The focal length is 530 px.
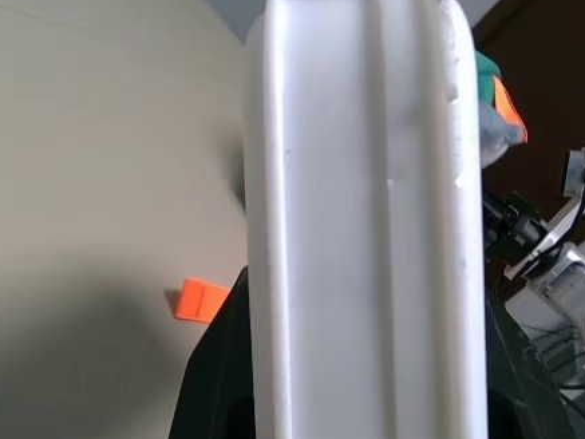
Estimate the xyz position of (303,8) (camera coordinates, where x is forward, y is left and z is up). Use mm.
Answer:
(77, -2, 30)

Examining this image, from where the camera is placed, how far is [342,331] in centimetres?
7.1

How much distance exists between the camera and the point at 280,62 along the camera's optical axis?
75 mm

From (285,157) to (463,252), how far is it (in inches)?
1.07

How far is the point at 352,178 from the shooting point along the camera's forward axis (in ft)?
0.240

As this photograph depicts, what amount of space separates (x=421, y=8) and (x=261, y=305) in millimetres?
47

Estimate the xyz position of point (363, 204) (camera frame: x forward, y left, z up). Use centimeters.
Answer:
(7.3, -1.0, 0.2)

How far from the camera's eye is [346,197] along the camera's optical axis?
0.239 feet

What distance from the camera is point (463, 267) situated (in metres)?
0.069

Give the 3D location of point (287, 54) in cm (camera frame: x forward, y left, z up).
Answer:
(7.6, 0.1, 2.3)

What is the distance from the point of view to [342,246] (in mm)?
72

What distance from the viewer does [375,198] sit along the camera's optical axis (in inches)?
2.86

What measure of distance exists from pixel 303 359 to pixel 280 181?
24 millimetres

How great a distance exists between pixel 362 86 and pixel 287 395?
44 mm

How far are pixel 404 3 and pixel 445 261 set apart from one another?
37 millimetres

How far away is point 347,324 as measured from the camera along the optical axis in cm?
7.1

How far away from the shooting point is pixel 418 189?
72 millimetres
